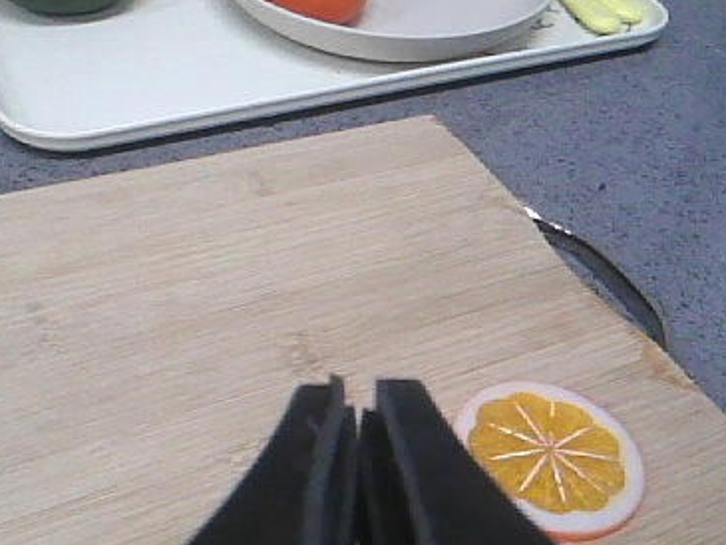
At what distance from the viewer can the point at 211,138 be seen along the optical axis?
446 millimetres

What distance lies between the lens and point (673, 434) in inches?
12.54

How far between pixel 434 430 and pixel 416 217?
28.3cm

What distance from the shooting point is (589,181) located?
1.454 feet

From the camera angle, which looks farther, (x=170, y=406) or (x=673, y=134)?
(x=673, y=134)

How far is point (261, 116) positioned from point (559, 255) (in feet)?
0.508

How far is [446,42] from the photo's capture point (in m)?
0.486

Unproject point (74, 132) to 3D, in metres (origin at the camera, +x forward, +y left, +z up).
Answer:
(0.417, 0.124, 0.060)

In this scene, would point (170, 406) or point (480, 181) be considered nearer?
point (170, 406)

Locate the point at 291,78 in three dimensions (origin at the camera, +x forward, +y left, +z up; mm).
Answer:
(487, 36, 98)

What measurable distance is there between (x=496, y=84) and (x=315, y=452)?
42.6 cm

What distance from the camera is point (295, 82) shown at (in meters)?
0.485

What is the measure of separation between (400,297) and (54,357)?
0.121 metres

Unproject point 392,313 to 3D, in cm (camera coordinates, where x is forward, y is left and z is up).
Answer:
(34.9, -1.1, -1.5)

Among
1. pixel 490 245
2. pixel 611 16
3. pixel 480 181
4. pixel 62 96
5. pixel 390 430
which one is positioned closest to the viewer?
pixel 390 430

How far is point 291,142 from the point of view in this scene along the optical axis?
423 mm

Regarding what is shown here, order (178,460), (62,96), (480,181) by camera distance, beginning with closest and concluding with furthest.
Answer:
(178,460) < (480,181) < (62,96)

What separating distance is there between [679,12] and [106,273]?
407 millimetres

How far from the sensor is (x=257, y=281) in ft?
1.173

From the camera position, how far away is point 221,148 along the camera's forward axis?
441 millimetres

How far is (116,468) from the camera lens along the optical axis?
293mm

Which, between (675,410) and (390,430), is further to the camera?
(675,410)

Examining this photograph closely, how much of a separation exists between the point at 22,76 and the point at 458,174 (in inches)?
8.57
